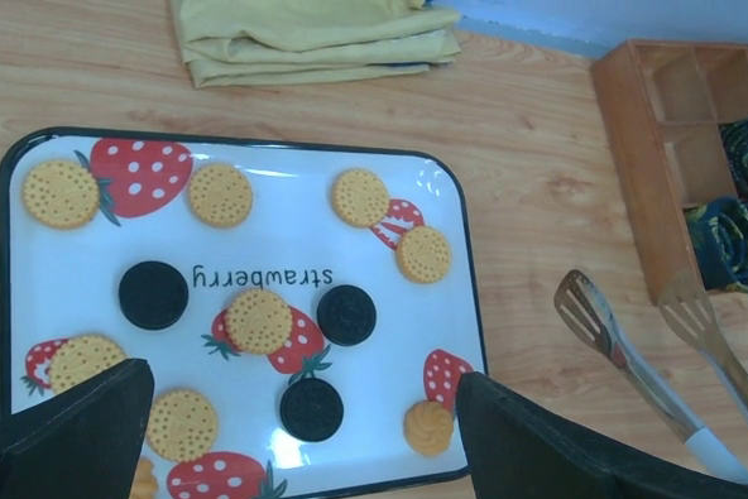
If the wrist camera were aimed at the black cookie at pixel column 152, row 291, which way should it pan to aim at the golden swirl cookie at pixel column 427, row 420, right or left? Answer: right
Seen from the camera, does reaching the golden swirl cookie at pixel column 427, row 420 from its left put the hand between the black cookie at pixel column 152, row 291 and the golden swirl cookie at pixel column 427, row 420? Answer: yes
